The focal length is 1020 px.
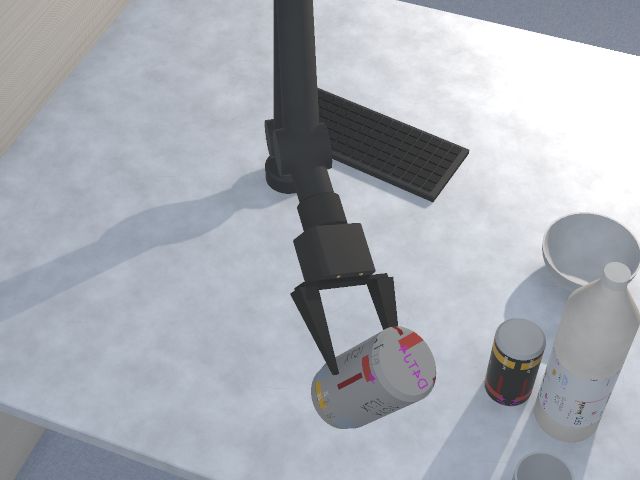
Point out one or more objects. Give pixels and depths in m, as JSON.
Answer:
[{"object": "bottle", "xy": [587, 356], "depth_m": 1.212}, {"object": "bowl", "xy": [587, 248], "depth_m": 1.566}]

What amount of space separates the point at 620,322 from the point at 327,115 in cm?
73.2

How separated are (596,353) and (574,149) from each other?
0.602 meters

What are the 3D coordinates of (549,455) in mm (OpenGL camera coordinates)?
(282, -264, -1250)

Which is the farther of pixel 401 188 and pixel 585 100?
pixel 585 100

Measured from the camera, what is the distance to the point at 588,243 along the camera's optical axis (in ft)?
5.138

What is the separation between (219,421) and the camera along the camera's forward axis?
1.383 meters

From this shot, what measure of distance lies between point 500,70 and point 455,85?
0.311ft

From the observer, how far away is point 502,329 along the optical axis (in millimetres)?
1333

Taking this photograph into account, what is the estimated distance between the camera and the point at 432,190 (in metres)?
1.641

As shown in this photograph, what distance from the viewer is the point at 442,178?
1.658m

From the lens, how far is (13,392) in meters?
1.412

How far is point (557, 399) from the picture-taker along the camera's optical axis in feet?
4.284

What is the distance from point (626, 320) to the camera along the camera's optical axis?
117.9 cm

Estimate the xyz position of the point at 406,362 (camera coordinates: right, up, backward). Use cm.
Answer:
(9.7, -13.7, -114.0)

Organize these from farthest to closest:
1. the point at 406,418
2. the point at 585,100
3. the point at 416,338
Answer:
the point at 585,100, the point at 406,418, the point at 416,338

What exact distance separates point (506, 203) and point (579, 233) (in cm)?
13.4

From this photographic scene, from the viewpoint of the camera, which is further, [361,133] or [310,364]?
[361,133]
